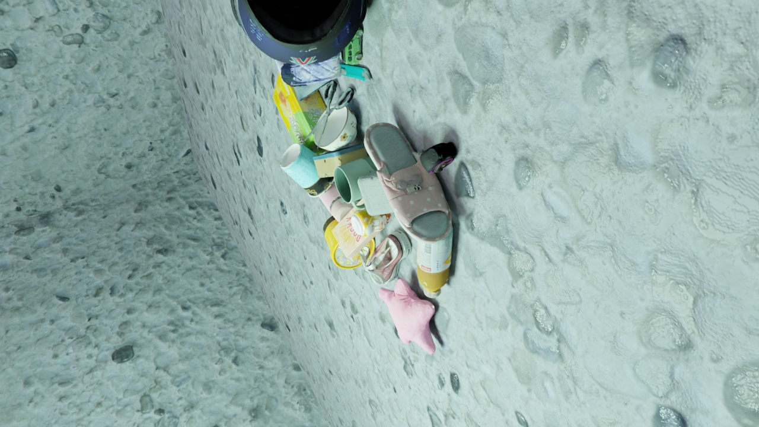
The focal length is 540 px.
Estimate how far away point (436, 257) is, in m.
1.053
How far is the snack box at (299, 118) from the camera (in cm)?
144.1
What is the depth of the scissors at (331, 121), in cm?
125.1
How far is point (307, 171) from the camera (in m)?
1.353
